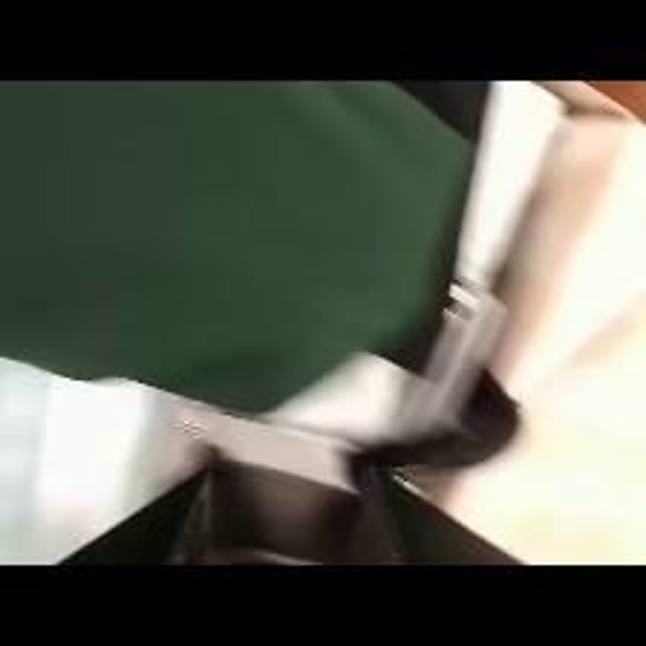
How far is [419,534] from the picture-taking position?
145mm

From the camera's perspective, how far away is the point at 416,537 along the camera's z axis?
0.474 ft

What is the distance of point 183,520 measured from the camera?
156mm

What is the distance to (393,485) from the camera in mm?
177

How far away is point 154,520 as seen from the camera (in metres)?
0.152
